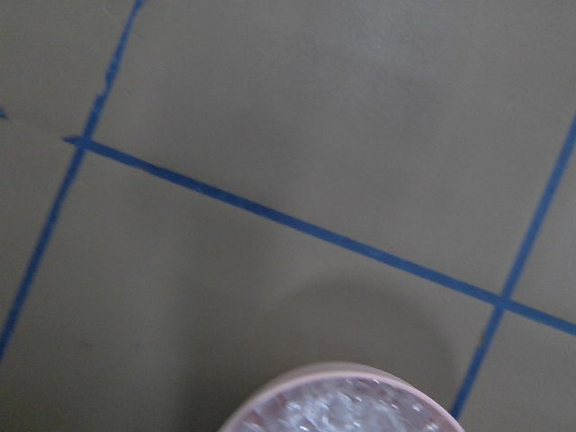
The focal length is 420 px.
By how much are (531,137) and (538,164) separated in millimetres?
25

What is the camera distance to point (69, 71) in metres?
0.373

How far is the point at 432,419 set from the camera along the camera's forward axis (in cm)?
32.1

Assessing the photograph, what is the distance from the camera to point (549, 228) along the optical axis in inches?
14.62

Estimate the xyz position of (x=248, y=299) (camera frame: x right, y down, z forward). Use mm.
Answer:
(-36, 76, 374)

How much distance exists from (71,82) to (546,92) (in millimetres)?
425

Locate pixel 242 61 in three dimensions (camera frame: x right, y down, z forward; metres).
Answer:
(-0.041, -0.137, 0.371)

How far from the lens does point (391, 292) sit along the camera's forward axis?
0.373 m

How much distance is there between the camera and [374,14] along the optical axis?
37.0cm

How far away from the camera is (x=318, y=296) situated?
1.224ft

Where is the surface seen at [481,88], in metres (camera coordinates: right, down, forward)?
(0.171, -0.112, 0.370)

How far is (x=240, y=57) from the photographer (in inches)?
14.62

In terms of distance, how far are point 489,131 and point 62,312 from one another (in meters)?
0.416

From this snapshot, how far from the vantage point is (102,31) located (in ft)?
1.220

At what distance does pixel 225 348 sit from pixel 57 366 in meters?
0.154

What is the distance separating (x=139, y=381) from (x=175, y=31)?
317 mm

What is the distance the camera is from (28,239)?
0.375 metres

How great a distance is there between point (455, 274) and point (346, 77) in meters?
0.200
